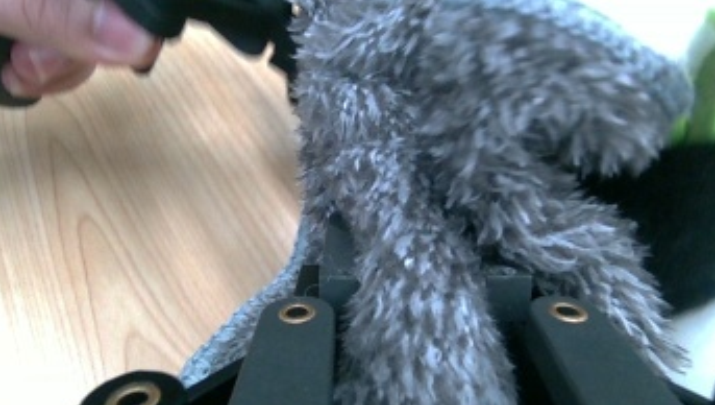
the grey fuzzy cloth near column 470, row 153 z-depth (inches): 3.4
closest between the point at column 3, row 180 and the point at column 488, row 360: point at column 488, row 360
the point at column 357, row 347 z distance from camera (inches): 2.8
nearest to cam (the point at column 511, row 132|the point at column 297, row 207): point at column 511, row 132
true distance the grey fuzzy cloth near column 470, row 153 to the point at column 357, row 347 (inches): 1.7
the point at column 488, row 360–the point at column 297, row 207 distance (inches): 5.4
